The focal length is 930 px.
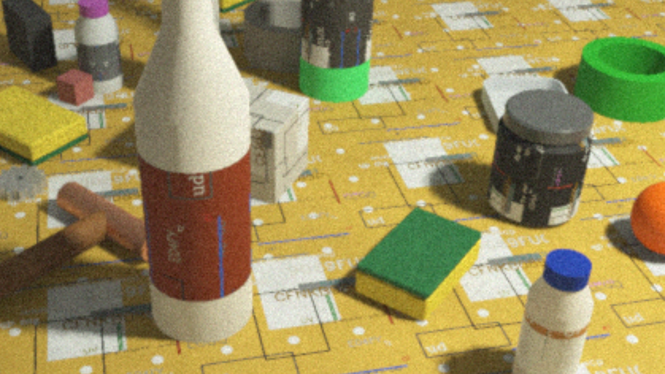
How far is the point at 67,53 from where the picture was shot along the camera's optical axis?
42.04 inches

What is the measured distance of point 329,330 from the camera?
0.702 m

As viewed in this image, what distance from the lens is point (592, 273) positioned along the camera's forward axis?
2.528ft

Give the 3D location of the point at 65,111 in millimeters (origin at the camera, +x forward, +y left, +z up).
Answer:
(908, 261, 74)

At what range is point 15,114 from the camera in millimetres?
899

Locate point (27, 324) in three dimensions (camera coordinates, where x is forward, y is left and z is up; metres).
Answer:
(0.695, 0.228, -0.103)

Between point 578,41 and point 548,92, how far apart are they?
0.356 m

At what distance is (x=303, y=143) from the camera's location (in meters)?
0.863

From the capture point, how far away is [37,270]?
723 mm

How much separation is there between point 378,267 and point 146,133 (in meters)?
0.221

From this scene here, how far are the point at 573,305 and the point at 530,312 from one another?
0.100 feet

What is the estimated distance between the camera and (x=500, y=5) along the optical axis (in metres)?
1.228

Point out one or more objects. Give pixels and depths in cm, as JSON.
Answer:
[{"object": "sponge", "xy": [418, 263], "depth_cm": 72.6}]

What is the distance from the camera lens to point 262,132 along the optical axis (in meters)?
0.797
